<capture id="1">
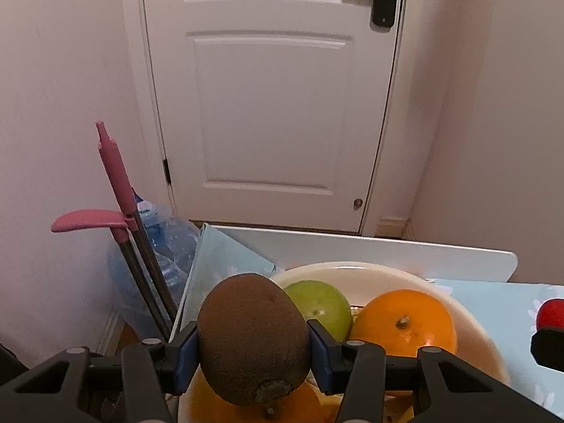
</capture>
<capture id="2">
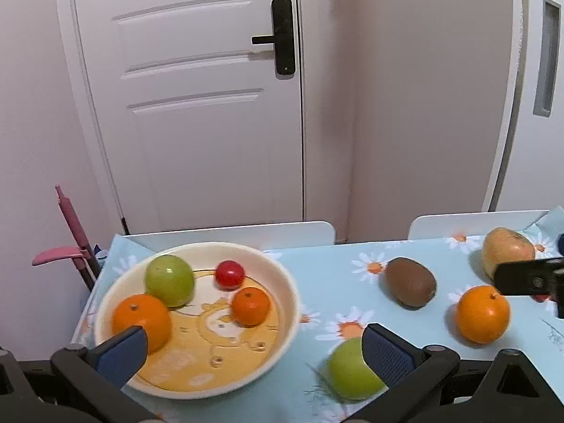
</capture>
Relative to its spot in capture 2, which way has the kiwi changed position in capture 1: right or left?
Left.

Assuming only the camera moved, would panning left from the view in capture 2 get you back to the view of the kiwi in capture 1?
No.

